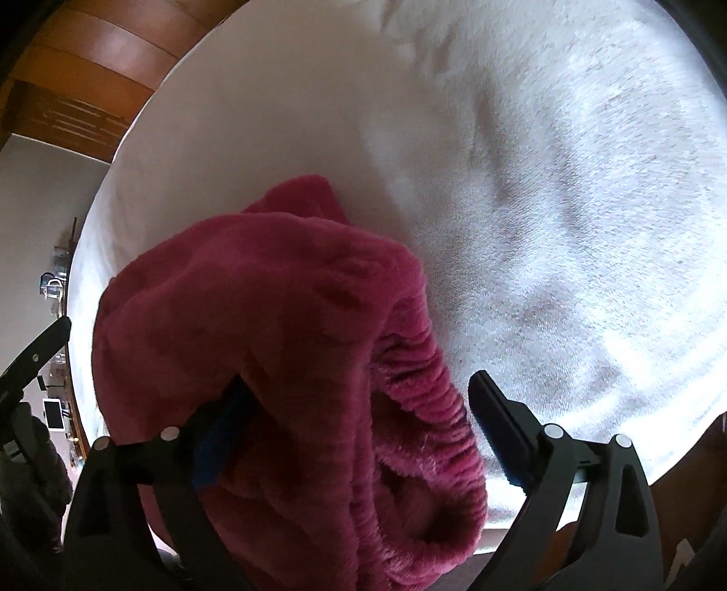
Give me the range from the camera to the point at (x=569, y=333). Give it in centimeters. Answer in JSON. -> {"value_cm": 13}
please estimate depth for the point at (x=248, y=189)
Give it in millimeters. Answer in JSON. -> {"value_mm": 167}
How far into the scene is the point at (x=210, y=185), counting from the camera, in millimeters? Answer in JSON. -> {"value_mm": 183}
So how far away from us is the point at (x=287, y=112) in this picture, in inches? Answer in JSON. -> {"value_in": 6}
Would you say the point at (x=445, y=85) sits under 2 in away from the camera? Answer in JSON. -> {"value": false}
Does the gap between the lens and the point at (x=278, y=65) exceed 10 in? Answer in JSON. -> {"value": false}
